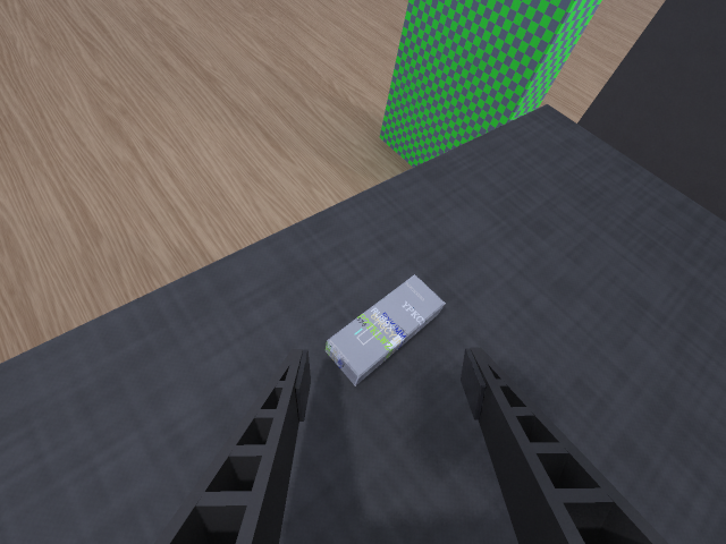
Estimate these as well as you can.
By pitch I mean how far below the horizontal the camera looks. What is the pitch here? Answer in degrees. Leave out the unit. 56
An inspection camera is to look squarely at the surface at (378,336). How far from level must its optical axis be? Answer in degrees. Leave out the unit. 90
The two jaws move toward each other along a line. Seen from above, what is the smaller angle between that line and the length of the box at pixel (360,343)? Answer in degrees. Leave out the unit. 42
